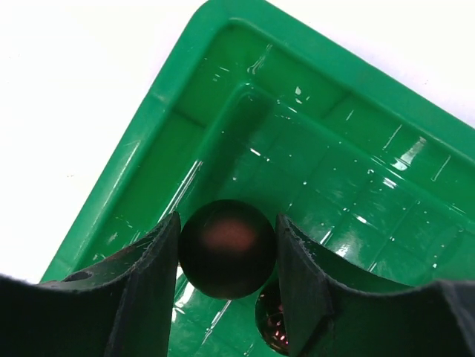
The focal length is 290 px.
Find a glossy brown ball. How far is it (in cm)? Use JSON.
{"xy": [226, 243], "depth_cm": 12.6}
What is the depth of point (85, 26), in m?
0.17
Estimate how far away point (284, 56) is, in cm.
10.8
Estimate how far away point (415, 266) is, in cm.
15.6
